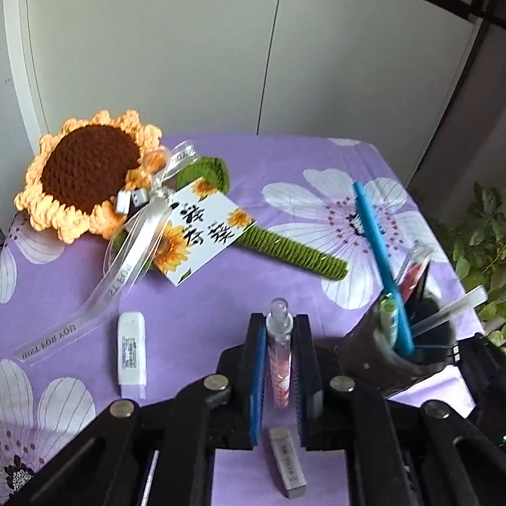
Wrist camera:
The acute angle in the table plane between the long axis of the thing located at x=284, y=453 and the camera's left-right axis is 78°.
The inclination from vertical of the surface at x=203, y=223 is 83°.
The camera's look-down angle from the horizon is 52°.
